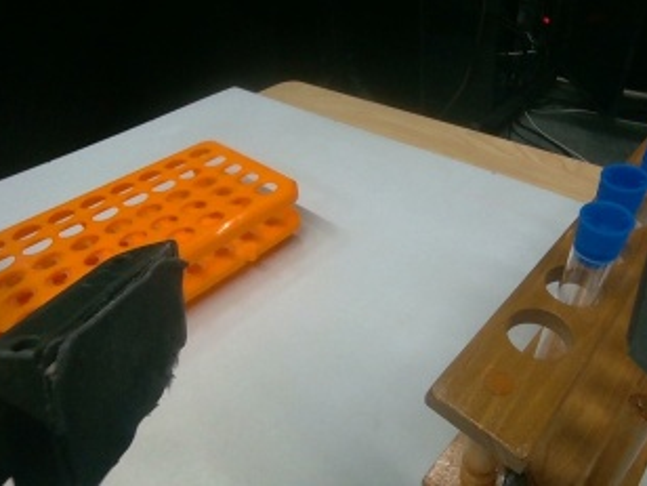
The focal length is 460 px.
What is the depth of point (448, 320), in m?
0.28
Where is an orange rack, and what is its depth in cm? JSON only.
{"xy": [206, 198], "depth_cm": 32.2}
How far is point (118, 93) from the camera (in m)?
1.04
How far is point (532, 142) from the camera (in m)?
1.68
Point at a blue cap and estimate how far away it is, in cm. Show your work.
Pixel: (606, 228)
Opposite edges: (586, 260), (614, 205)
Size in the image = sqrt((614 - 586)^2 + (260 - 205)^2) = 62 px
True size: about 2.0 cm
Depth = focal length * true size / size in the image = 460 * 2.0 / 62 = 14.8 cm
